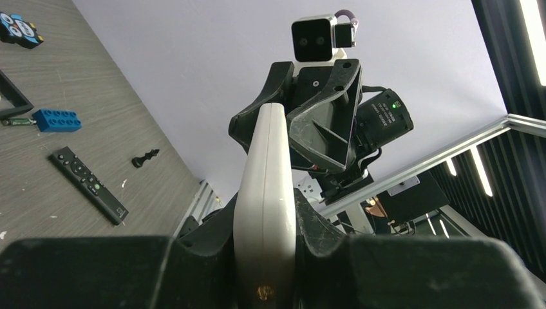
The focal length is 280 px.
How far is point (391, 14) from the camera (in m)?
0.756
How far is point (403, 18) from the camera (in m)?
0.760
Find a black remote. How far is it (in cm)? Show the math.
Position in the image: (63, 158)
Edges: (57, 151), (122, 220)
Size in pixels = sqrt((122 - 57)^2 + (220 - 151)^2) = 95 px
True size ≈ 15.0 cm
Depth = focal length * true size / size in pixels = 280 * 15.0 / 95 = 44.2 cm
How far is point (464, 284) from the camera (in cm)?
3.0
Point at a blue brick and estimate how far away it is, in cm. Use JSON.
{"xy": [55, 120], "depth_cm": 44.2}
